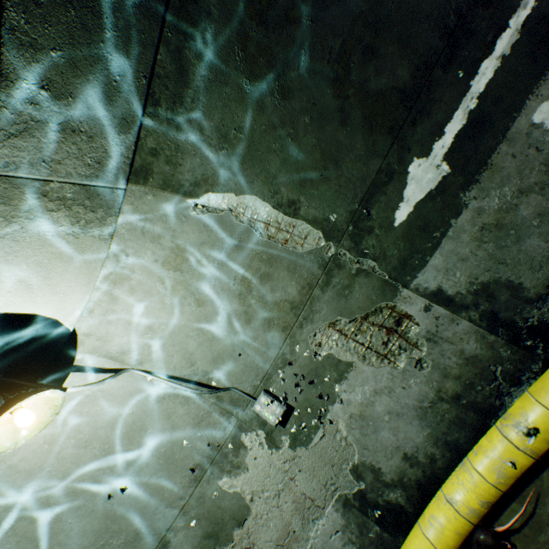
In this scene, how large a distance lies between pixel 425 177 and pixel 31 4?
324cm

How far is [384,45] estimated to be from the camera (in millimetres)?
2658

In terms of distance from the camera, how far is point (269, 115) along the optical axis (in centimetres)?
272

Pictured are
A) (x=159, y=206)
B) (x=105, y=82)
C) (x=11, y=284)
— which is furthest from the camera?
(x=159, y=206)

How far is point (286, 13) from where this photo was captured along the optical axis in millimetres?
2365

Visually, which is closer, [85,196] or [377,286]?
[85,196]

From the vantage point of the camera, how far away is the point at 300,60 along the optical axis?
2.58 metres

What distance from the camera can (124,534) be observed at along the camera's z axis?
3246 millimetres

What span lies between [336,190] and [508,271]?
198cm

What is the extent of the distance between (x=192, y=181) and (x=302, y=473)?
3.87m

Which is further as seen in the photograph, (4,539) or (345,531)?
(345,531)

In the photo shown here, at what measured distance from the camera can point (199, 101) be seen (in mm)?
2369

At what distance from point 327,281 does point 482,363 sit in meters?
1.94

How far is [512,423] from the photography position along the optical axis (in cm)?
273

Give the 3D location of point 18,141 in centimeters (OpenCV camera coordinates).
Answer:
(-141, -74, 151)

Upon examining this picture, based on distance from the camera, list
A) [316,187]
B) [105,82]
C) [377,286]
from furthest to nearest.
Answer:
1. [377,286]
2. [316,187]
3. [105,82]

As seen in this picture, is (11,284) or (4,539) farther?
(4,539)

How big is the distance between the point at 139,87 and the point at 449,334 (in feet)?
12.4

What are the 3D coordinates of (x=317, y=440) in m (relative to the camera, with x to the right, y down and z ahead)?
(0.58, 2.23, 3.68)

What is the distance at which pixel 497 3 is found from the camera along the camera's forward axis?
2471 mm

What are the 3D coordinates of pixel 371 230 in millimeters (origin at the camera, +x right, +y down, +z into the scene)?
(1139, -521, 3240)

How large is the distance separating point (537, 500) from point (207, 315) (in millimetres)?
3885

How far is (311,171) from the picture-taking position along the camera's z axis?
3082mm
